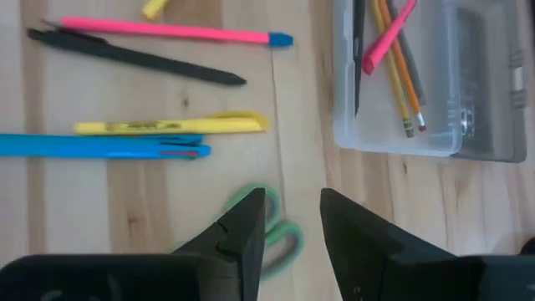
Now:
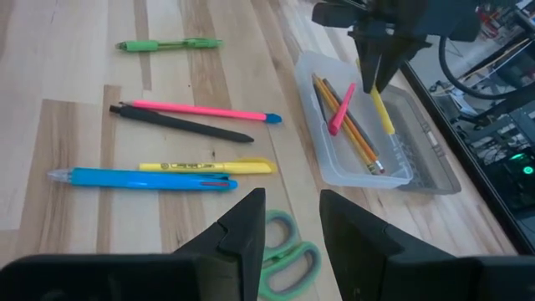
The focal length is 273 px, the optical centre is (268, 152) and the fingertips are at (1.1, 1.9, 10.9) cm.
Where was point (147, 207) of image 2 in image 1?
[91, 181]
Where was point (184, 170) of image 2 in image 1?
[138, 132]
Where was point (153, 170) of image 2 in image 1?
[95, 134]
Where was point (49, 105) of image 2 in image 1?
out of view
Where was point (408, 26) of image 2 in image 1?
out of view
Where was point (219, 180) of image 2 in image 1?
[185, 146]
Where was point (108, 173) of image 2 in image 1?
[35, 140]
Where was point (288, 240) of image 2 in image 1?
[270, 221]
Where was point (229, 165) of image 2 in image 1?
[203, 124]
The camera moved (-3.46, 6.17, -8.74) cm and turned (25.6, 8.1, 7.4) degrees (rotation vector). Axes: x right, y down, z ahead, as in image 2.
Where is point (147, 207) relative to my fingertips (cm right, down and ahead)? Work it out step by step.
Same point in image 1: (91, 181)
Lens distortion: small
With the camera's turn undone = (91, 181) rotated by (-25.6, -8.1, -7.4) degrees = (0, 371)
Parallax in y = 371 − 207 = 164 px
Pixels from centre = 371 − 152 = 219 px
Depth = (focal length × move down − pixels from centre × move ahead) ÷ parallax = (273 × 6.17 − 219 × (-8.74)) ÷ 164 = (1684.41 − (-1914.06)) ÷ 164 = 3598.47 ÷ 164 = 21.9 cm
Right of the camera = (x − centre x) × depth ÷ focal length = (147 − 268) × 21.9 ÷ 273 = -9.7 cm
Down from the camera = (y − centre y) × depth ÷ focal length = (207 − 152) × 21.9 ÷ 273 = 4.4 cm
Offset = (right, down, depth) − fingertips = (-9.7, 4.4, 21.9) − (1.1, 1.9, 10.9) = (-10.8, 2.5, 11.0) cm
Between the fingers? no
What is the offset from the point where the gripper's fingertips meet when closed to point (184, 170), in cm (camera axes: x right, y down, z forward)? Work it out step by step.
Same point in image 1: (138, 132)
Lens distortion: small
With the camera's turn undone = (138, 132) rotated by (-25.6, -8.1, -7.4) degrees = (78, 287)
Parallax in y = 287 − 170 = 117 px
Pixels from centre = 287 − 152 = 135 px
Depth = (focal length × move down − pixels from centre × move ahead) ÷ parallax = (273 × 6.17 − 135 × (-8.74)) ÷ 117 = (1684.41 − (-1179.9)) ÷ 117 = 2864.31 ÷ 117 = 24.5 cm
Right of the camera = (x − centre x) × depth ÷ focal length = (184 − 268) × 24.5 ÷ 273 = -7.5 cm
Down from the camera = (y − centre y) × depth ÷ focal length = (170 − 152) × 24.5 ÷ 273 = 1.6 cm
Offset = (right, down, depth) − fingertips = (-7.5, 1.6, 24.5) − (1.1, 1.9, 10.9) = (-8.6, -0.3, 13.6) cm
Between the fingers? no
